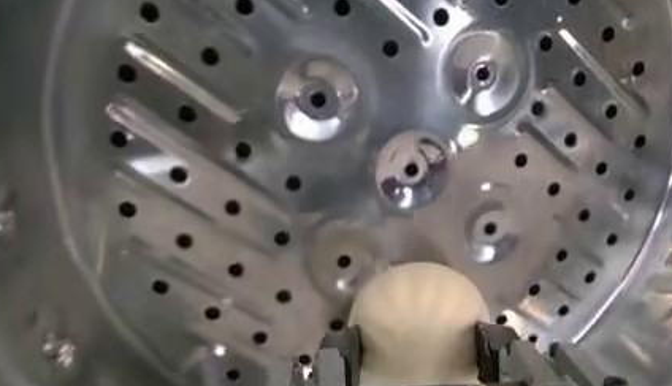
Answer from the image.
From the lens, point <652, 22> is about 22 centimeters away.
Relative to the camera, point <569, 103> sits at a depth of 23 centimeters.
Point <306, 339> has a depth from the camera of 25 centimeters.
Comparing how far point <95, 106> and point <628, 318> are from the camera, the nearer is point <95, 106>.
Seen from the camera, point <599, 43> lies at a depth of 23 centimeters.
The range from the camera to point <13, 323> is 17 centimeters.
